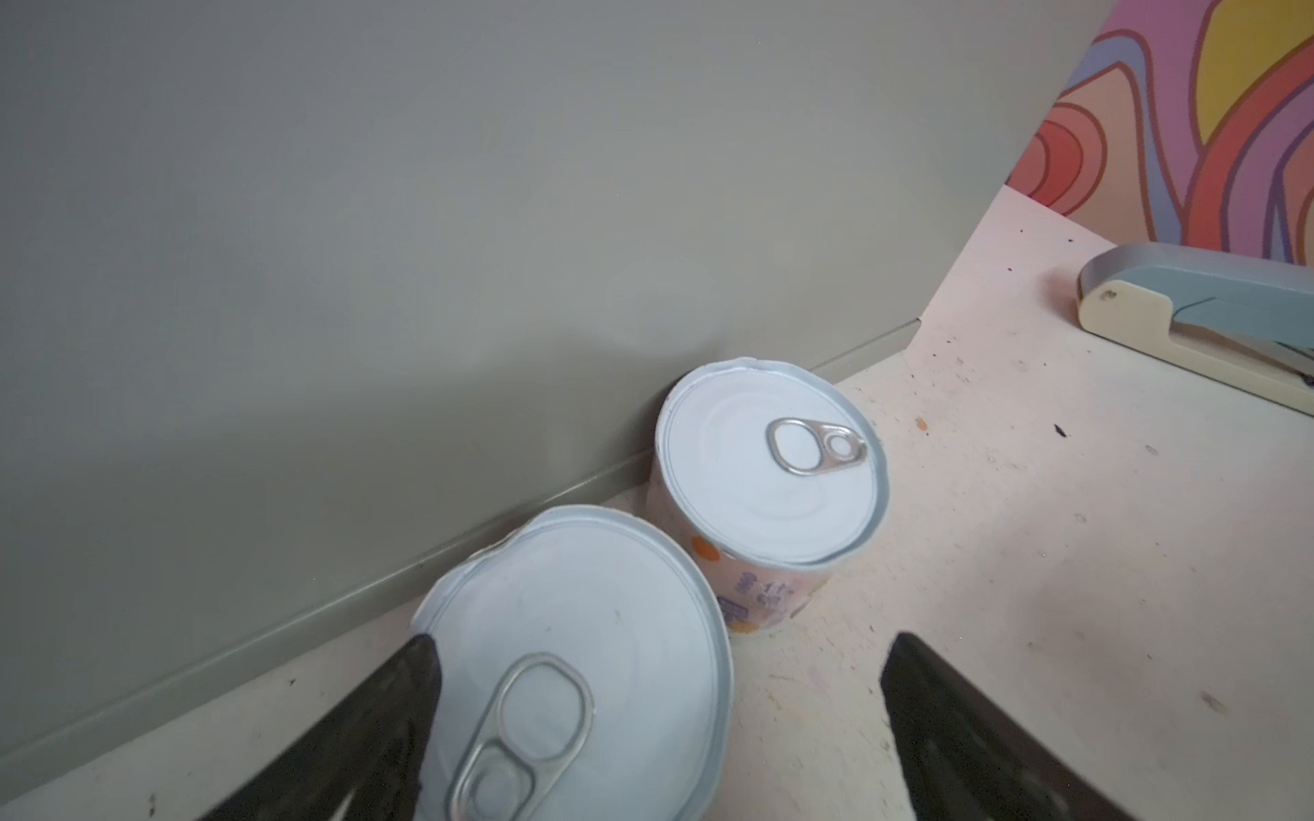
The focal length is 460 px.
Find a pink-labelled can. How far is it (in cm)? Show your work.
Position in the image: (768, 486)
Opposite edges: (687, 374), (833, 572)
Apparent size = √((833 − 687)² + (572 − 374)²) = 246 px
True size ≈ 7.3 cm
Distance = focal length × true size ÷ apparent size = 460 × 7.3 ÷ 246 = 13.7 cm
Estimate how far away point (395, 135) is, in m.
0.075
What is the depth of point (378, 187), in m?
0.078
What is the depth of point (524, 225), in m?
0.097
